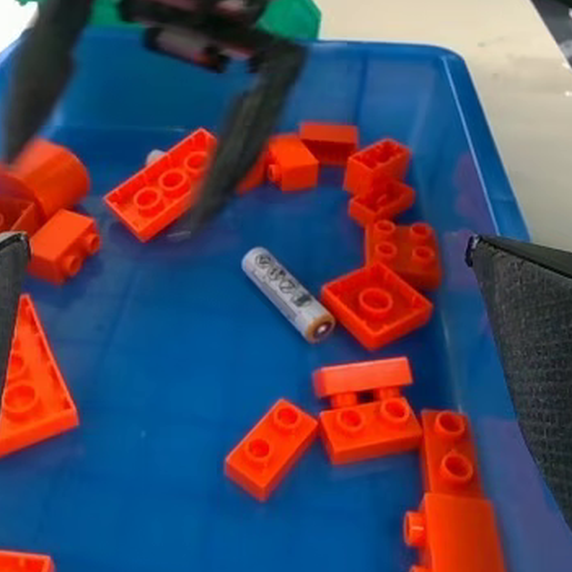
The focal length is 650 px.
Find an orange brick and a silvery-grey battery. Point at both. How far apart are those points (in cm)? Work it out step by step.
Orange brick: pixel (276, 444), depth ≈ 20.4 cm
Silvery-grey battery: pixel (272, 277), depth ≈ 25.8 cm
Gap in the image plane ≈ 4.7 cm
Depth gap = 25.8 - 20.4 = 5.4 cm
Total distance = √(gap in the image plane² + depth gap²) = √(4.7² + 5.4²) = 7.2 cm
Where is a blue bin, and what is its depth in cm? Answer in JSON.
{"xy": [175, 354], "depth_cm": 24.4}
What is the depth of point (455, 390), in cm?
22.3
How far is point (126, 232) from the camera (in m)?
0.30
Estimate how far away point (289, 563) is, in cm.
18.3
